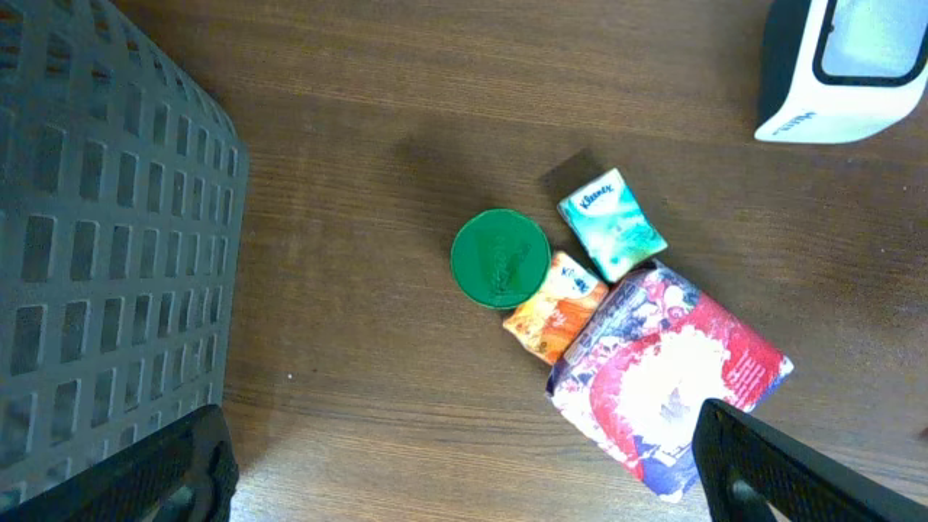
toward the grey basket seen at (123,158), the camera-relative depth direction for the teal packet: closer
The horizontal direction the grey basket seen at (123,158) must move in the image to reach the green lid is right.
Since the teal packet won't move, the grey basket seen at (123,158) must go to the right in the image to meet it.
Sliding the green lid over to the grey basket seen at (123,158) would move it in the image in this vertical direction: up.
